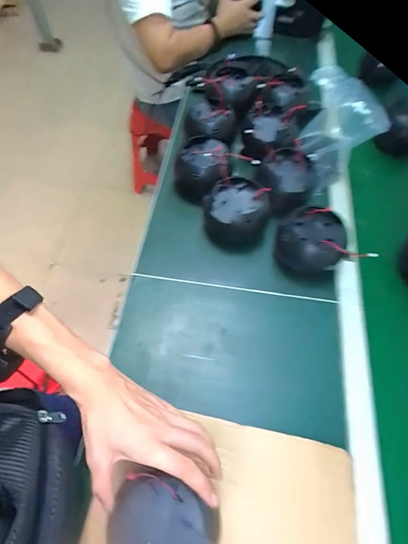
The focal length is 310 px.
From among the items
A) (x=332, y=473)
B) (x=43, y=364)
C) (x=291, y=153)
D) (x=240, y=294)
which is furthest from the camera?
(x=291, y=153)

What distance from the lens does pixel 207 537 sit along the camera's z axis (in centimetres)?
34.9

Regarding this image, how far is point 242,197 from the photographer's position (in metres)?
0.608

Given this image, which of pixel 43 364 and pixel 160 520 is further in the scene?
pixel 160 520

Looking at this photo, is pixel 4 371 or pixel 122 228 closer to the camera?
pixel 4 371

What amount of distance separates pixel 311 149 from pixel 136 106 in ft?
2.987

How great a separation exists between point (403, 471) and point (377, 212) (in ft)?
1.868

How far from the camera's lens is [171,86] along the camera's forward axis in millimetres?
1047

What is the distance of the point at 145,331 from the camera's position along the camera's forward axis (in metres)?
0.552

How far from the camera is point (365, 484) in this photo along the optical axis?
55.7 cm

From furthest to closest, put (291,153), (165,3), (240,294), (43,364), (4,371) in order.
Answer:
(165,3) > (291,153) > (240,294) > (4,371) > (43,364)

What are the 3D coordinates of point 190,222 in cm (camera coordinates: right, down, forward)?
(-3.1, -11.0, 68.8)

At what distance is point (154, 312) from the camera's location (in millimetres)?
582

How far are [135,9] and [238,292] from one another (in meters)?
0.834

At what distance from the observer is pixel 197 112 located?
2.482 feet

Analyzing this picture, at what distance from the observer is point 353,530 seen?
1.257ft

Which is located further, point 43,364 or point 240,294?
point 240,294

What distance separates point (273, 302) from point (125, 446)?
360 mm

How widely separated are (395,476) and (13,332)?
82.3 centimetres

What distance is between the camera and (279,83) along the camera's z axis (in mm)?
759

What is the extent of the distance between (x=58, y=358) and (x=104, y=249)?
6.494 ft

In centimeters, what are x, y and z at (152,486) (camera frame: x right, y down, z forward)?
(-6.2, 25.9, 37.1)

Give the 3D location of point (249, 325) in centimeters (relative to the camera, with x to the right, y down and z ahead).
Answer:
(8.2, 9.6, 55.3)
